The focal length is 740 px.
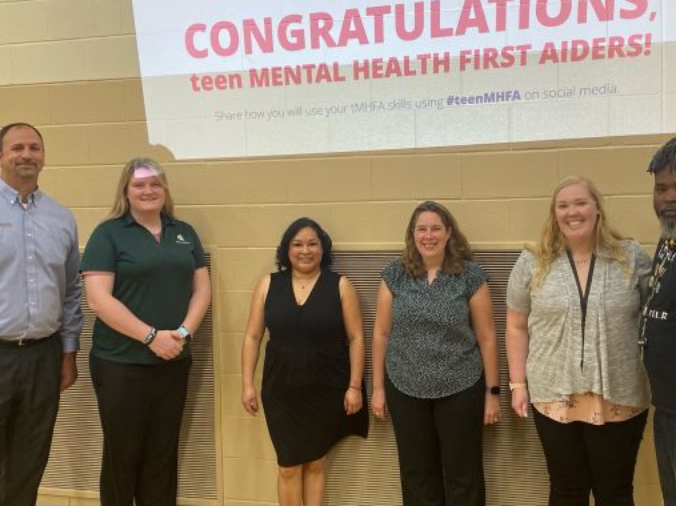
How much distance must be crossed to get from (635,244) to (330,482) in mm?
1609

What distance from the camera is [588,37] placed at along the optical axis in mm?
2738

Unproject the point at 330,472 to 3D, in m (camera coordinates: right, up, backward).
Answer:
(-0.03, -0.94, -3.17)

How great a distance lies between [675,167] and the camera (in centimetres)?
205

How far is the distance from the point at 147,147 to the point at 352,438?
61.0 inches

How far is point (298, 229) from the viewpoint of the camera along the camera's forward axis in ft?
9.55

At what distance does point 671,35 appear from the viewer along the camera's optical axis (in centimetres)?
267

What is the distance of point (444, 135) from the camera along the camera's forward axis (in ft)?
9.63

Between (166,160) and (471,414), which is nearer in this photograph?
(471,414)

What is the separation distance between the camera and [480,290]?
8.99 feet

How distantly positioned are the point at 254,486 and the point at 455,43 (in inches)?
81.4

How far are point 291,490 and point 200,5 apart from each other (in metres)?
2.05

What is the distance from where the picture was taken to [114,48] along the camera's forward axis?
10.8 feet

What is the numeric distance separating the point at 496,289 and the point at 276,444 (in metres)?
1.07

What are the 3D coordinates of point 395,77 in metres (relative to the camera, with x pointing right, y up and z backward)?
(0.23, 0.71, -2.96)

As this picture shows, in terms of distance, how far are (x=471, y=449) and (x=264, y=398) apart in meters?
0.83

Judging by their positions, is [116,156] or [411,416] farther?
[116,156]

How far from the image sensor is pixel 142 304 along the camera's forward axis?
9.56ft

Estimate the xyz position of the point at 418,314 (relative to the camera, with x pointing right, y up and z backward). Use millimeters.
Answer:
(298, -230, -2732)

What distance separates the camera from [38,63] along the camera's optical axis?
338 centimetres
